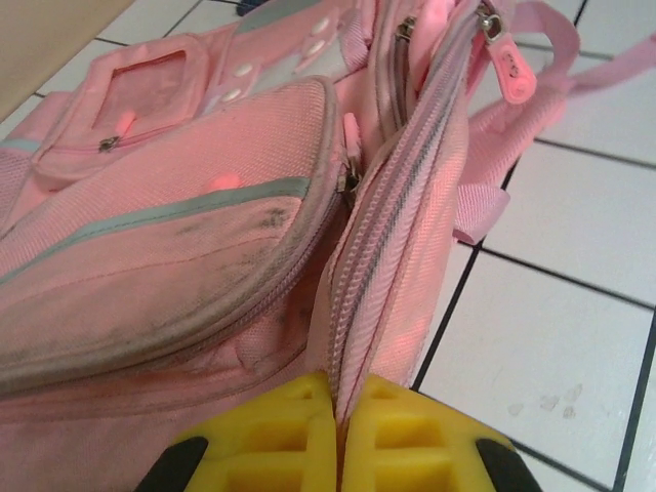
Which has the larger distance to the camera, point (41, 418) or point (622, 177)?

It's point (622, 177).

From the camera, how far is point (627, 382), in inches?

8.1 in from the camera.

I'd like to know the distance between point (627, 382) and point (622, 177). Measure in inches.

5.3 in or so.

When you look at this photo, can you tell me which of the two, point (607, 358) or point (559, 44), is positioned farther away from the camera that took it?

The farther one is point (559, 44).

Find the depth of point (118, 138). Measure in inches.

11.4 in or so.

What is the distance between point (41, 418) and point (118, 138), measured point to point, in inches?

Roughly 7.3 in in a straight line.

